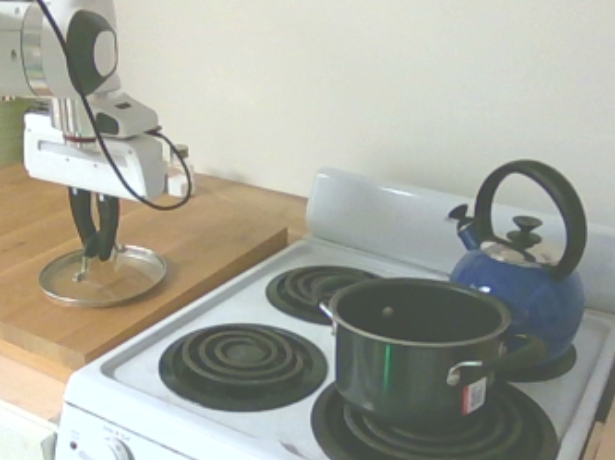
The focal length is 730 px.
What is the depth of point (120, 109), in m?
0.845
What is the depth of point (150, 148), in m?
0.857
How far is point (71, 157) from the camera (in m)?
0.900
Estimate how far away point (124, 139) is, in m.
0.831
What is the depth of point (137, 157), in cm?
84.1
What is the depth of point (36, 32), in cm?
71.8
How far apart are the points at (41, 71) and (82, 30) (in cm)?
5.7
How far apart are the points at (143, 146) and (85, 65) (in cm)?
13.0
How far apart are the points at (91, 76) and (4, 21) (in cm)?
9.6
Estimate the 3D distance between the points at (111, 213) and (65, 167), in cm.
7.9
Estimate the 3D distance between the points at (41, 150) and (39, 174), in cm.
3.3
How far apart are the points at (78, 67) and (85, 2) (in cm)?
8.4
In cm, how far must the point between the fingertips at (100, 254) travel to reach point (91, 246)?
1.5
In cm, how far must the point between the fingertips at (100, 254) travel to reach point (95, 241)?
1.9
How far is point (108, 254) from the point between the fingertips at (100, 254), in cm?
2.1
